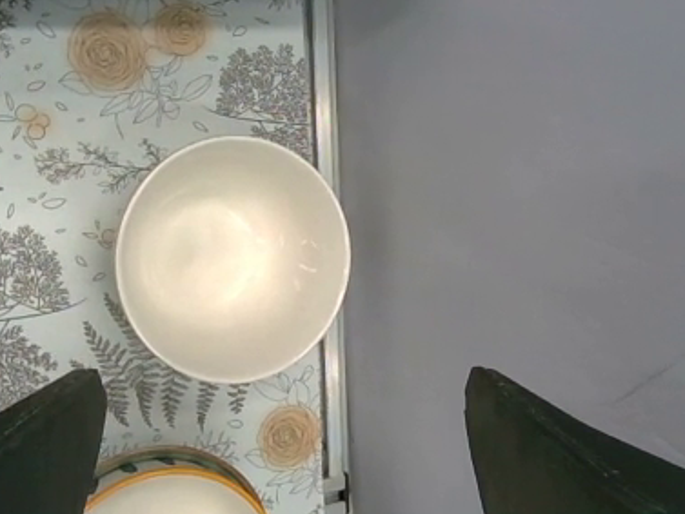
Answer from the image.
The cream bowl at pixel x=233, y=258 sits 39.3 cm from the camera.
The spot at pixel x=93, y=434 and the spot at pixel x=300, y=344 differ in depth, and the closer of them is the spot at pixel x=93, y=434.
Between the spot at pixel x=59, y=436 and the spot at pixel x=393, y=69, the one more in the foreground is the spot at pixel x=59, y=436.
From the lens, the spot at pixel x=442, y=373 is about 39.1 cm away.
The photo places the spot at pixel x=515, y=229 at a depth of 33.4 cm.
